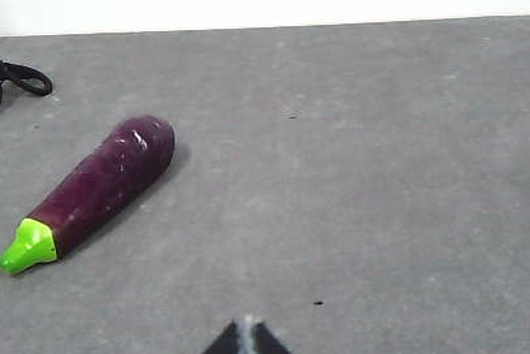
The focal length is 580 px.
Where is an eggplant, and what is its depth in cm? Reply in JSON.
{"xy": [131, 158], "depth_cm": 38.7}
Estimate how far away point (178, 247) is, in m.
0.36
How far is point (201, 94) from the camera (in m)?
0.57
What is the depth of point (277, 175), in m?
0.43
